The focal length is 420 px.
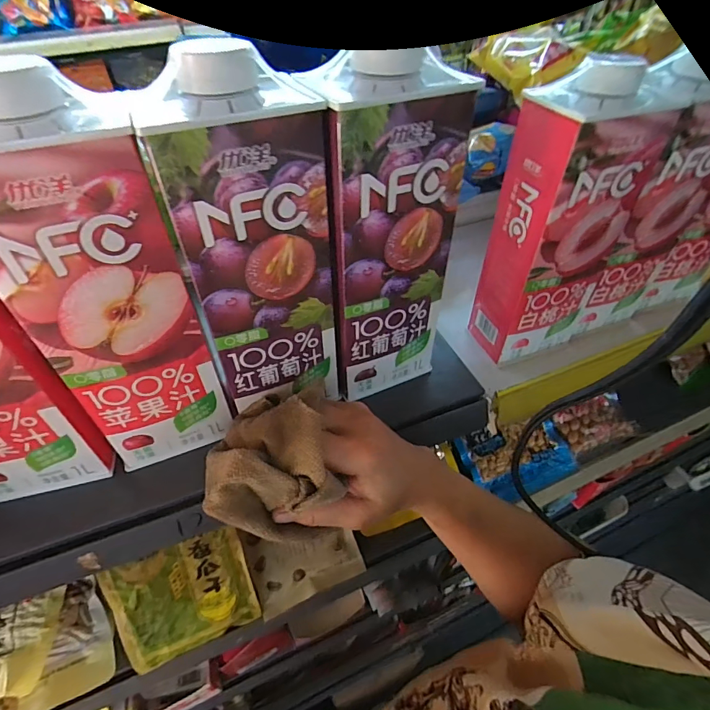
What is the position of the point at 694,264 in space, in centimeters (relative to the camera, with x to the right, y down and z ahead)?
(37.2, -9.9, 46.0)

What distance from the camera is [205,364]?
29.7cm

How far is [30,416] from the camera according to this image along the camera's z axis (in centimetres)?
27.0

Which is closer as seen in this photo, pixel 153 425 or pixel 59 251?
pixel 59 251

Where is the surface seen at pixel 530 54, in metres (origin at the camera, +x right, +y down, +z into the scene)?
(0.232, -0.399, 0.556)

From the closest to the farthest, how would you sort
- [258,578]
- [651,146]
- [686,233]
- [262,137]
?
[262,137] → [651,146] → [686,233] → [258,578]

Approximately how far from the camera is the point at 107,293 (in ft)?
0.761

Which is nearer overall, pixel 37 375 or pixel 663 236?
pixel 37 375

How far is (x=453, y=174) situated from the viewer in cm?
26.4

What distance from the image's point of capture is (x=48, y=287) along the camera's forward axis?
0.218 metres

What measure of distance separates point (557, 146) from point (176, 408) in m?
0.330

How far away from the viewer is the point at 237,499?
0.254 metres

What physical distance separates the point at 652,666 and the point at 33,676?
0.551 meters

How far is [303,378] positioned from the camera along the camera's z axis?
339mm

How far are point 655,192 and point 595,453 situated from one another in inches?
17.00

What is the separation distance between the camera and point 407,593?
640mm

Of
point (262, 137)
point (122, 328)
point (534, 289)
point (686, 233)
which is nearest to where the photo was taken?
point (262, 137)

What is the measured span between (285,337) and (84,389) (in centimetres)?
13.2

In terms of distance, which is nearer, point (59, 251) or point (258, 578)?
point (59, 251)

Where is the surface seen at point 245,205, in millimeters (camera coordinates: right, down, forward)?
(-59, -80, 226)

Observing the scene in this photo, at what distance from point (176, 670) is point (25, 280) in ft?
2.054

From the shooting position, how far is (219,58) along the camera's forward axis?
0.647 ft
